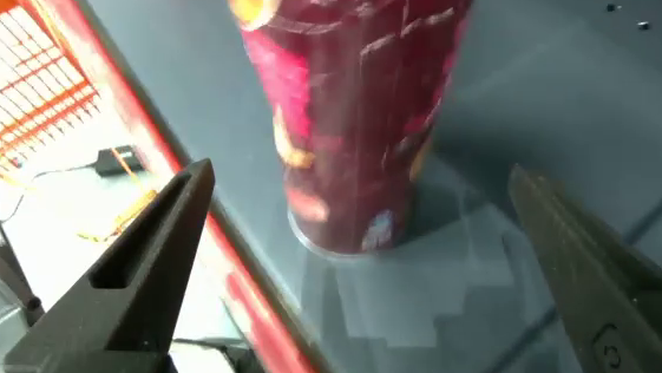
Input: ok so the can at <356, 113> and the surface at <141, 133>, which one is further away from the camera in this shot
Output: The surface at <141, 133>
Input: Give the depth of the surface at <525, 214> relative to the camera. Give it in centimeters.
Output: 11.1 centimeters
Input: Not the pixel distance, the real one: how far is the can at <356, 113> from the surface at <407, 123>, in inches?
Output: 0.7 inches
